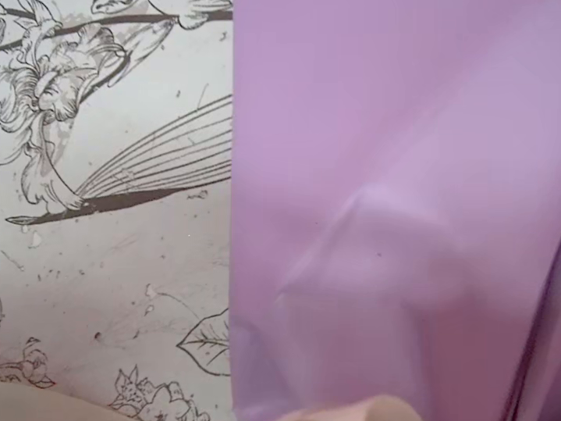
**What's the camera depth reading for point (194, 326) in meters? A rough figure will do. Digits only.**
0.21

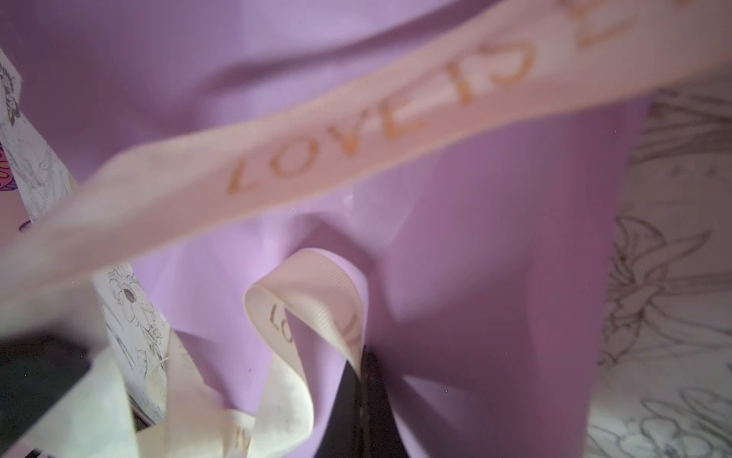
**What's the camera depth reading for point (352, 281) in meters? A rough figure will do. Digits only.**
0.09

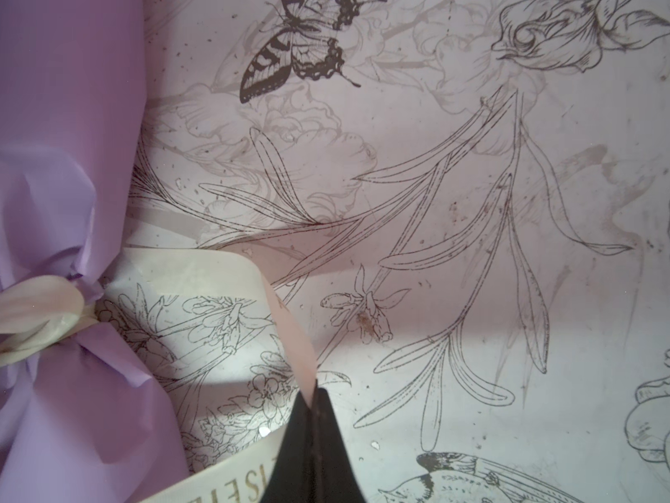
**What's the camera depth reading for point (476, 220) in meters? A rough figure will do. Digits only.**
0.15

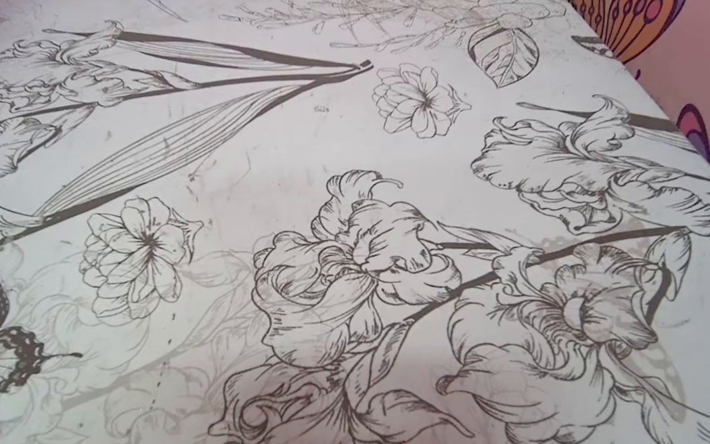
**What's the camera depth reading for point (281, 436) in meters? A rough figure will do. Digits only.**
0.16

